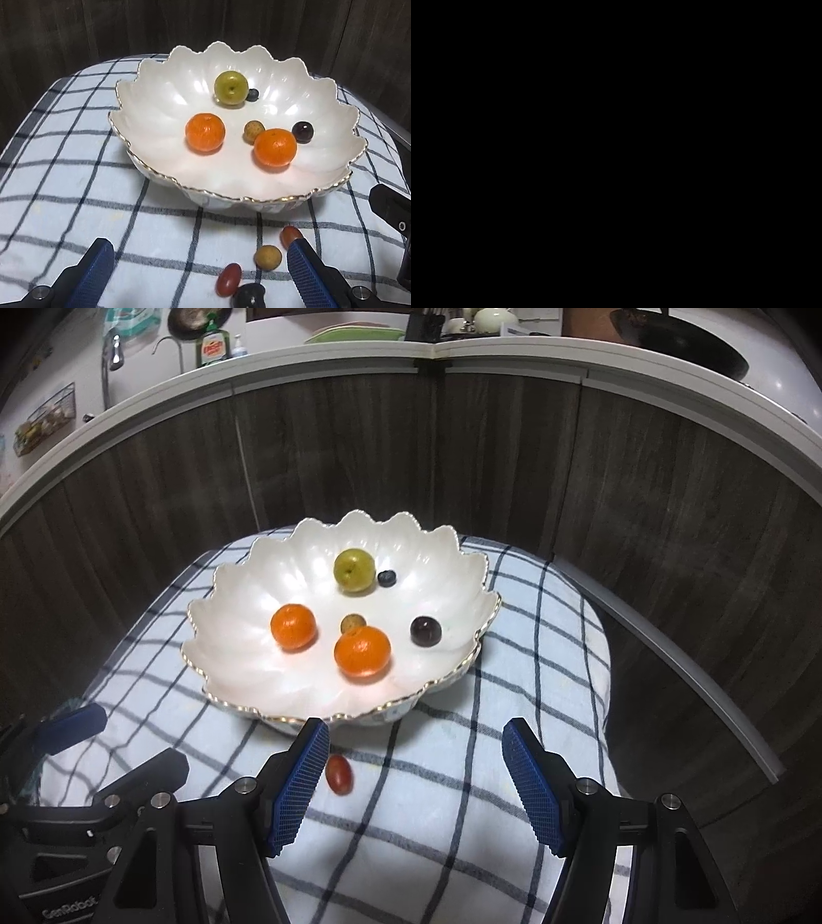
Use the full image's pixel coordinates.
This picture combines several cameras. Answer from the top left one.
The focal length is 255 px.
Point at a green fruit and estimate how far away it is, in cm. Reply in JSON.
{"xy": [230, 88], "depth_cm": 32.4}
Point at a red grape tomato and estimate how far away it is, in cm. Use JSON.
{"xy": [228, 279], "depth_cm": 18.9}
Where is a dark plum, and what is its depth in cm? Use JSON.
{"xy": [302, 132], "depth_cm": 29.5}
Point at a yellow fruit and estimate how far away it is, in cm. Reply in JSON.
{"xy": [268, 257], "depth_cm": 19.9}
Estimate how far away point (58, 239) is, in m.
0.214
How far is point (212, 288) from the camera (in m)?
0.196
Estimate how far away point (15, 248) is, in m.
0.200
